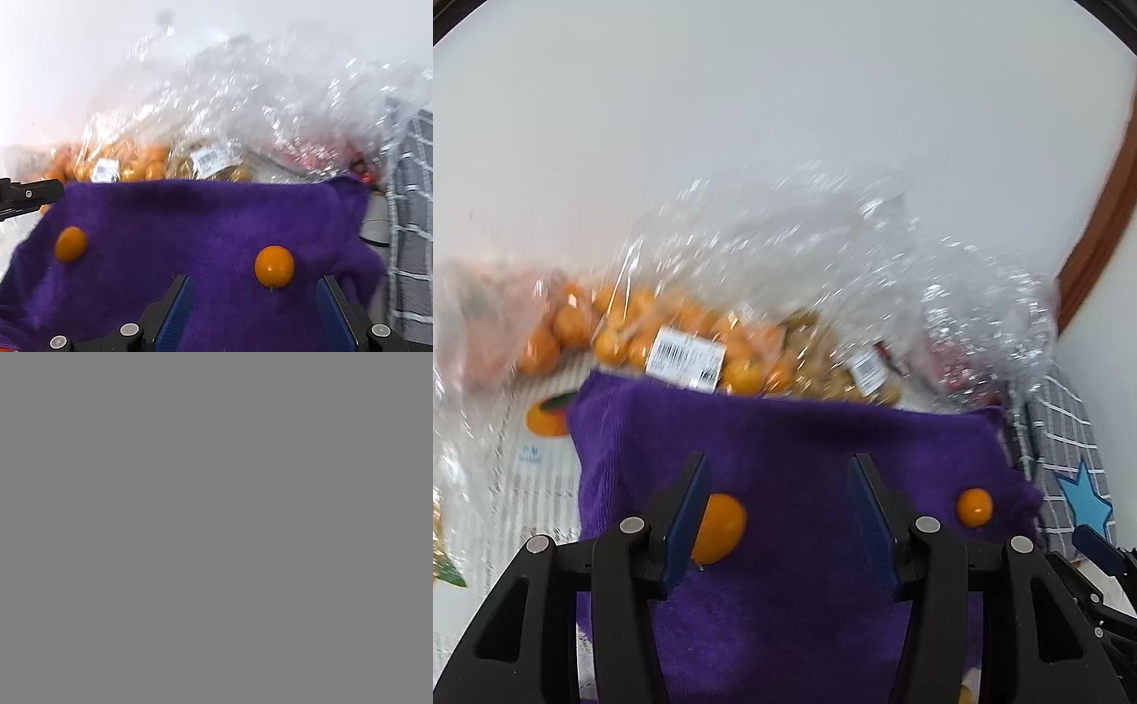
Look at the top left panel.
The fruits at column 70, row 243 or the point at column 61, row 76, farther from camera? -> The point at column 61, row 76.
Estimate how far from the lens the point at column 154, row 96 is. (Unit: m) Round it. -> 0.36 metres.
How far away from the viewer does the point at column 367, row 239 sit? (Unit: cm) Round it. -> 22 centimetres.
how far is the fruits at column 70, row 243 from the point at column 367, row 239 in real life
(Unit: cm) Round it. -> 31 centimetres.
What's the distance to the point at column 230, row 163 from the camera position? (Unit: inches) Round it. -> 12 inches.
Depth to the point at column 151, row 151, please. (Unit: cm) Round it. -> 35 centimetres.
